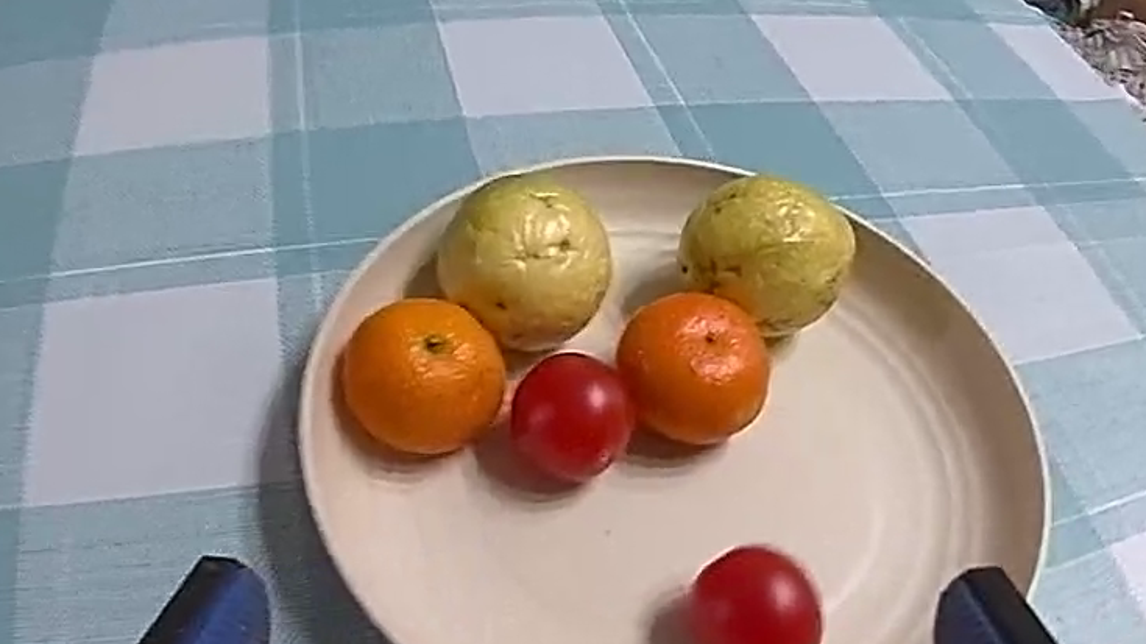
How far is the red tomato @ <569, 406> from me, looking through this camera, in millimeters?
Around 231 millimeters.
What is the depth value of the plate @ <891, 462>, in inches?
Estimated at 10.4 inches.
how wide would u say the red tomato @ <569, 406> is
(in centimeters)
It's about 3.0 centimeters across.
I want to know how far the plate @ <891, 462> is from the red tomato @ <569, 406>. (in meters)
0.099 meters or so.
